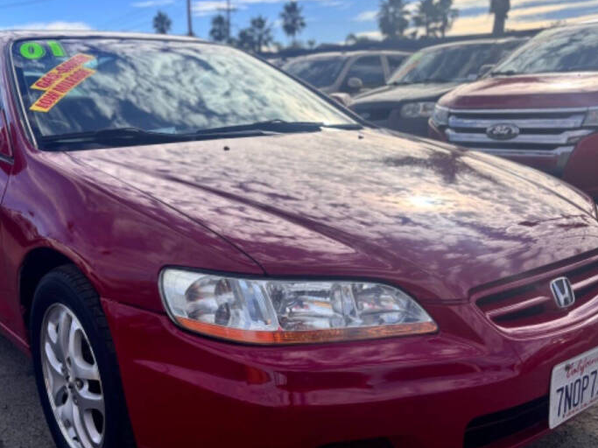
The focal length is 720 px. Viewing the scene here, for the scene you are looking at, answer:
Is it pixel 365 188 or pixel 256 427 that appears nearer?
pixel 256 427

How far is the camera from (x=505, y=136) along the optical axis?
18.1 feet

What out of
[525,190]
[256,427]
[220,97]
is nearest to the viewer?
[256,427]

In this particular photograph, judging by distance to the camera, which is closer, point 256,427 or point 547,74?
point 256,427

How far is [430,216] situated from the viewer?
2.13 metres

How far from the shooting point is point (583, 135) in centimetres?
514

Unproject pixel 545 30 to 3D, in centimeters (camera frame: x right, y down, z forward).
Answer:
(248, -196, 742)

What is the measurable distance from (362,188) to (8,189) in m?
1.23

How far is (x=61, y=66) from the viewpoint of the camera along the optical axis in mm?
2899

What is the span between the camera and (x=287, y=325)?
1.71 m

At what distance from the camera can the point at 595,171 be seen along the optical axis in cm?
513

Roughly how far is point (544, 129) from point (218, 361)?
14.0 feet

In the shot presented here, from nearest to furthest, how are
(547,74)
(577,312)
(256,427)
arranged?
(256,427) → (577,312) → (547,74)

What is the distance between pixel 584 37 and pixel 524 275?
208 inches

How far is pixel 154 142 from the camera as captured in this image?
8.86 feet

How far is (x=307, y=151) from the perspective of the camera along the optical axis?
2.79m

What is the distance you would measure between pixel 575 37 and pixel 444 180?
4.84 meters

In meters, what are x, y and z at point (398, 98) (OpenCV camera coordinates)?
(1.10, -1.39, 8.06)

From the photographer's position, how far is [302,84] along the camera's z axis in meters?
3.78

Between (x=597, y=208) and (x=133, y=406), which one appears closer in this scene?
(x=133, y=406)

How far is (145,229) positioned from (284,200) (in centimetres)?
44

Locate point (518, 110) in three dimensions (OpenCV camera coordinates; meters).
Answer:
(1.64, -0.84, 5.45)

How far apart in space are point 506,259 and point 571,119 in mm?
3572
